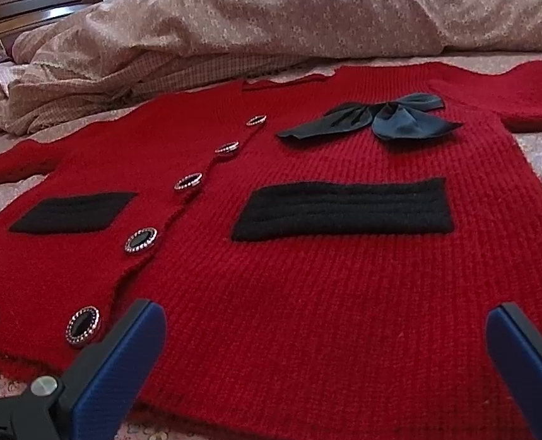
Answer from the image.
The distance from the camera to pixel (54, 121) comes out to 62.7 centimetres.
The rumpled pink duvet at (341, 28) sits 51.6 centimetres from the camera.
The front-to-back separation from pixel (392, 426) back to pixel (9, 228) is 17.0 centimetres.
